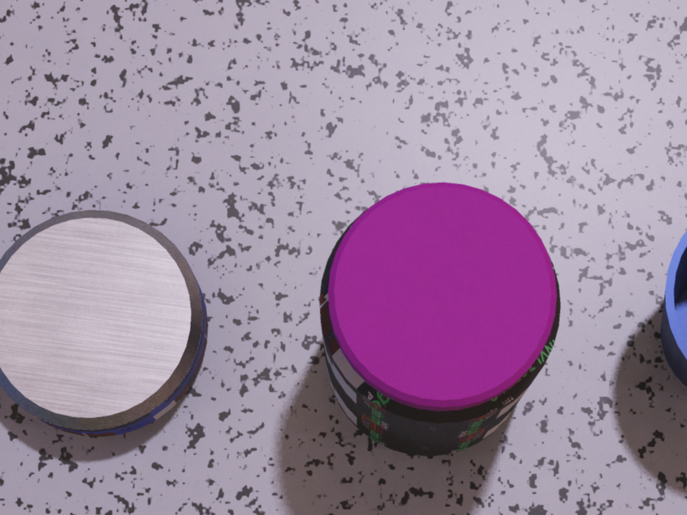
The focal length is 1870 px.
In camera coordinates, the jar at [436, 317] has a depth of 59.7 centimetres.
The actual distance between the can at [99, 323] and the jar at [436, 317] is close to 16.6 centimetres.
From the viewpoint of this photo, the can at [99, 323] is 70.9 centimetres away.
